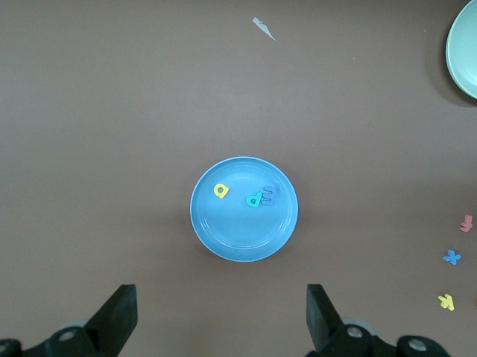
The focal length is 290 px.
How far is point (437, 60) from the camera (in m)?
0.529
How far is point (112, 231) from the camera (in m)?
0.560
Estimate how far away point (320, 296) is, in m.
0.132
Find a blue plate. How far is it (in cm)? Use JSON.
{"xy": [244, 226], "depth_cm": 55.3}
